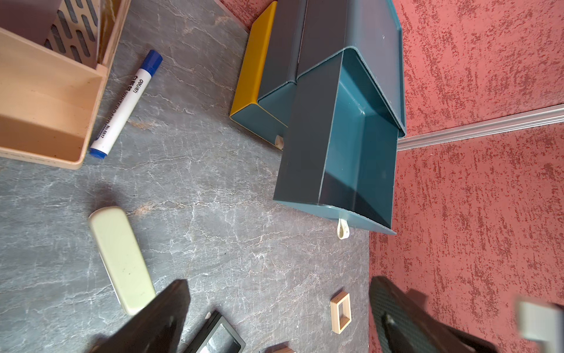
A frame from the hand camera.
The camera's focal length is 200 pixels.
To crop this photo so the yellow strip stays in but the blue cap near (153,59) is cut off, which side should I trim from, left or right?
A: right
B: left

B

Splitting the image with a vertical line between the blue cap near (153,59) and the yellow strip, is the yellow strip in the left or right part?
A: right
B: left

A

